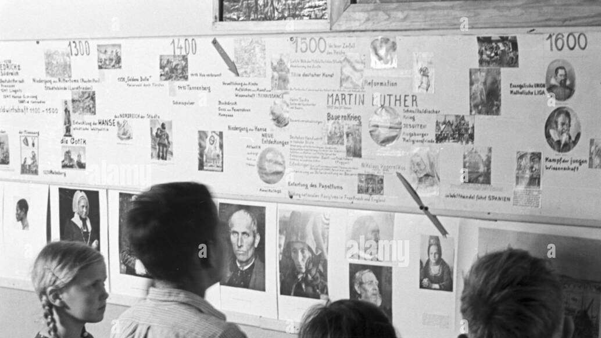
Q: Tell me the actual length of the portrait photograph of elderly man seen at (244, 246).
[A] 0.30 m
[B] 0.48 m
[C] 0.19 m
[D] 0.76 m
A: [C] 0.19 m
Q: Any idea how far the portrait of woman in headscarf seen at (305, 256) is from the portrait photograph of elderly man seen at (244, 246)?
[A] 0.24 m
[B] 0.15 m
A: [B] 0.15 m
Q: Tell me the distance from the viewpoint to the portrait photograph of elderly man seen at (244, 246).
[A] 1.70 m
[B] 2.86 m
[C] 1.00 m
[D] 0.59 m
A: [B] 2.86 m
